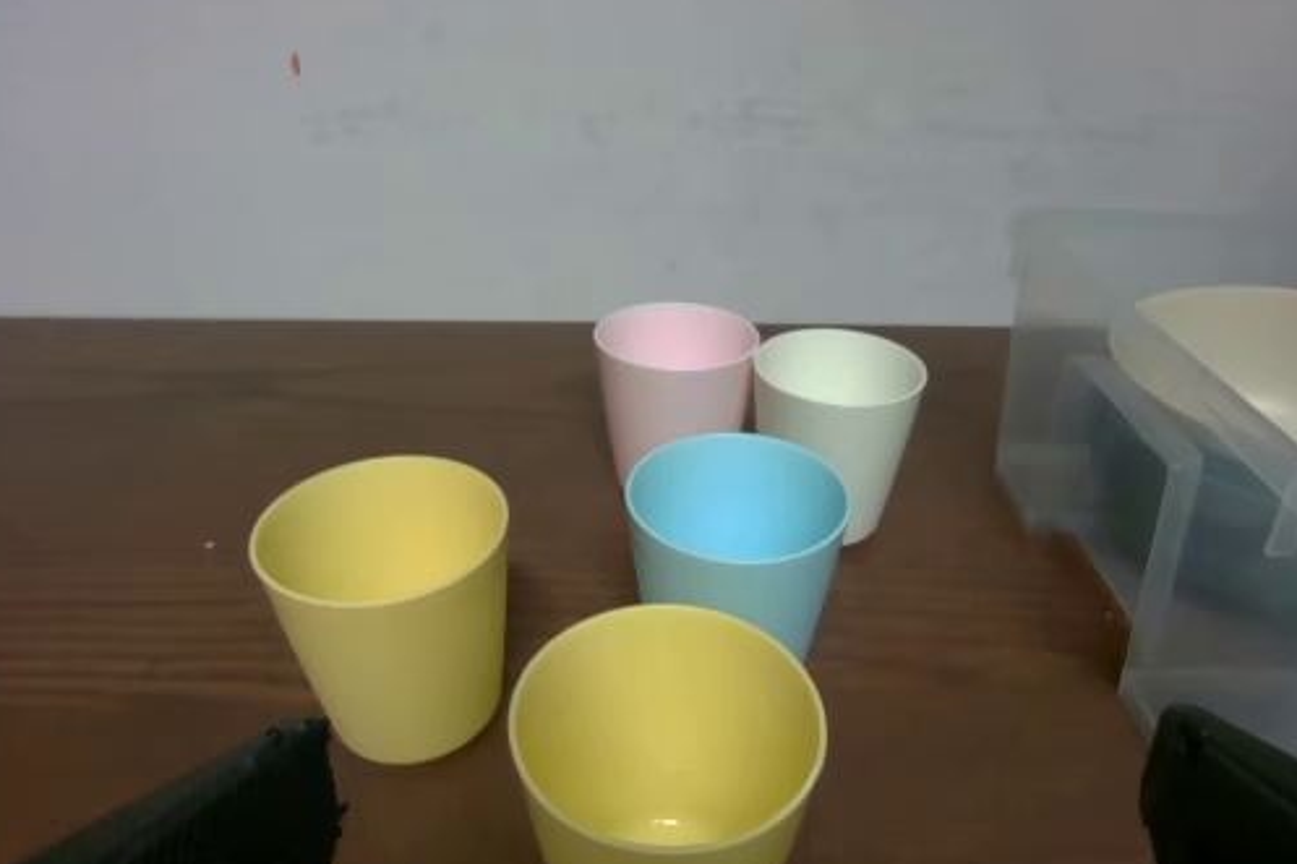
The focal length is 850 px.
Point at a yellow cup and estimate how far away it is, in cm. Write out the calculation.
Position in the image: (379, 554)
Edges: (379, 458), (379, 760)
Size in pixels = 760 - 458 = 302 px
Real size: about 10.0 cm
Distance = focal length * real size / size in pixels = 850 * 10.0 / 302 = 28.1 cm
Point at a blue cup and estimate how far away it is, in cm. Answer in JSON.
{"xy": [737, 502], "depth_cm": 32.2}
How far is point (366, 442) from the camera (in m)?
0.458
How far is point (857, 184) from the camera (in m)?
0.556
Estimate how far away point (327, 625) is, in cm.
23.5
